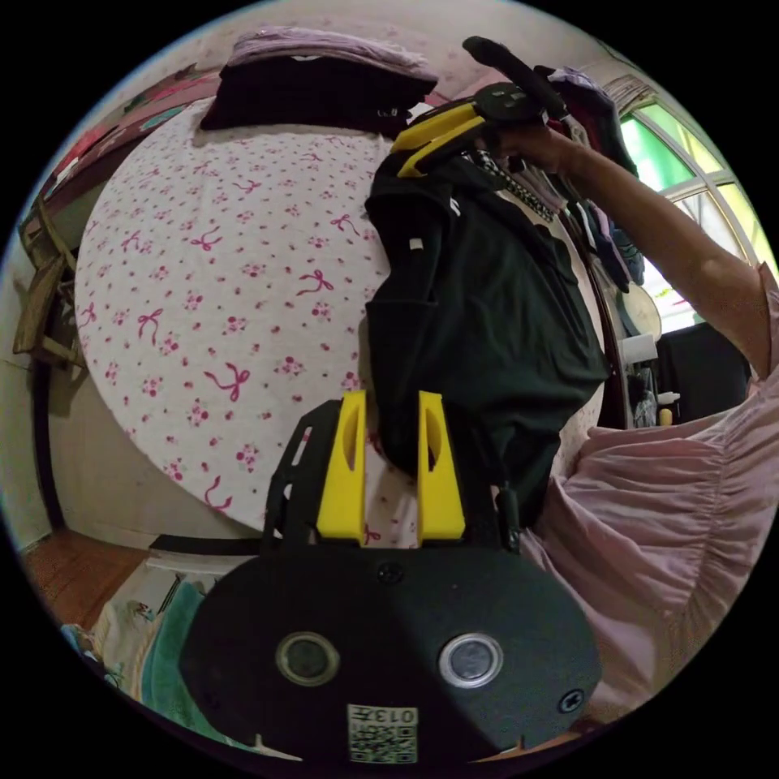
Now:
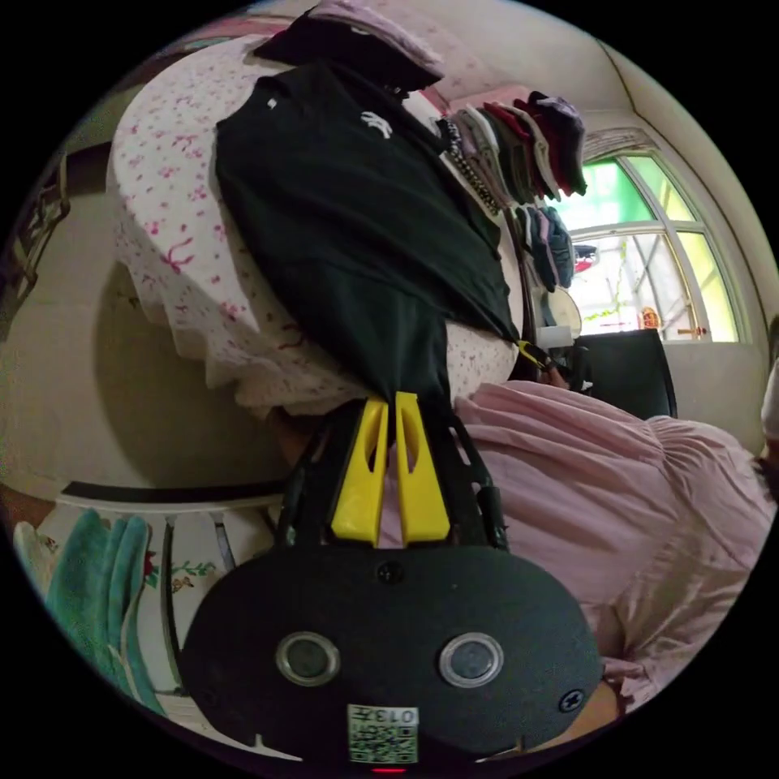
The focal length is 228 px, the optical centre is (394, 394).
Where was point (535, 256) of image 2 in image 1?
[601, 256]
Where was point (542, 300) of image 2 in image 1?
[617, 302]
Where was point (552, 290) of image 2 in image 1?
[626, 290]
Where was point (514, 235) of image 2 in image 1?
[575, 238]
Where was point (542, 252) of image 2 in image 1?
[608, 252]
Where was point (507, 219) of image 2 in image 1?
[564, 222]
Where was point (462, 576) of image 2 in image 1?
on the gripper
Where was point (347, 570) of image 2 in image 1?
on the gripper
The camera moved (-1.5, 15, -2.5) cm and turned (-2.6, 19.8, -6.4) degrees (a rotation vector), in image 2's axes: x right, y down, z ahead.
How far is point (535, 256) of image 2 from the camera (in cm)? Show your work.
In image 1: (601, 256)
Lens distortion: too large to triangulate
Depth by eye: about 82.1 cm
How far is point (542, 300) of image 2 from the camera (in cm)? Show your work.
In image 1: (617, 302)
Lens distortion: too large to triangulate
Depth by eye: about 103.4 cm
